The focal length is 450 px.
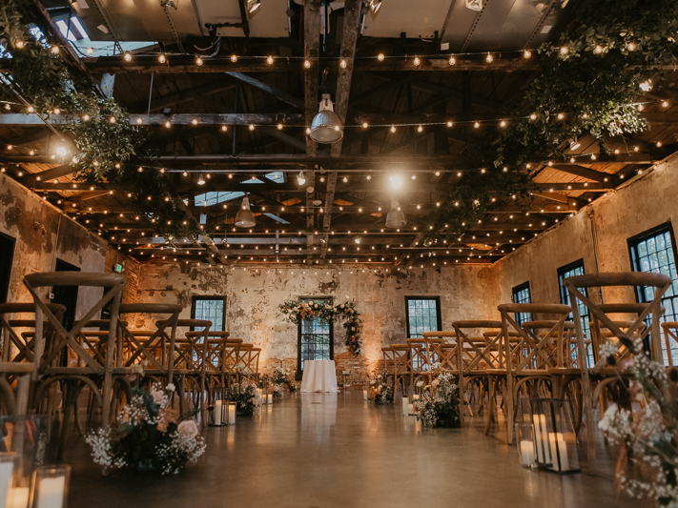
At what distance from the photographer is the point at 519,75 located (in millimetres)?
6176

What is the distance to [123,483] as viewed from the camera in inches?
77.5

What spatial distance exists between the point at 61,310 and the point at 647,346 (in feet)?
16.0

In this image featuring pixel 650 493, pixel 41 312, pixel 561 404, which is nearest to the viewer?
pixel 650 493

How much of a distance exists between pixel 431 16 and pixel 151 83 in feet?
12.5

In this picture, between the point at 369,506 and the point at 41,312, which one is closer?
the point at 369,506

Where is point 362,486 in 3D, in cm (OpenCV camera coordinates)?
(10, 99, 194)

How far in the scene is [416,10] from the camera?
4.24 meters

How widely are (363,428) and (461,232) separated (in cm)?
603

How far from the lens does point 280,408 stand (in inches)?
247

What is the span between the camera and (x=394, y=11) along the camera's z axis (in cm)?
422

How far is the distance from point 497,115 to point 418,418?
373 centimetres

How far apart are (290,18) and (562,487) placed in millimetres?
4427

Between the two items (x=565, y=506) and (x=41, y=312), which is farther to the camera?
(x=41, y=312)

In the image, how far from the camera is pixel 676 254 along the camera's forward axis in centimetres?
707

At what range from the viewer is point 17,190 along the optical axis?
7.88 metres

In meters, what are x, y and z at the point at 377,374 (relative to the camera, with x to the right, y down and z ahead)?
(1.10, 3.48, 13.21)

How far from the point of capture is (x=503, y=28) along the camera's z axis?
4486 mm

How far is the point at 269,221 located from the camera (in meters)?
11.2

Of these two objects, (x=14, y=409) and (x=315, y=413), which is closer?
(x=14, y=409)

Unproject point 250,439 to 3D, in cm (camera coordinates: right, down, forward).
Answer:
(-64, 134, 327)

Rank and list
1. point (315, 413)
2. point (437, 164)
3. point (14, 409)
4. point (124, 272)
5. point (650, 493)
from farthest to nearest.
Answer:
point (124, 272) > point (437, 164) > point (315, 413) > point (14, 409) > point (650, 493)

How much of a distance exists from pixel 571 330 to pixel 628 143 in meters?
4.33
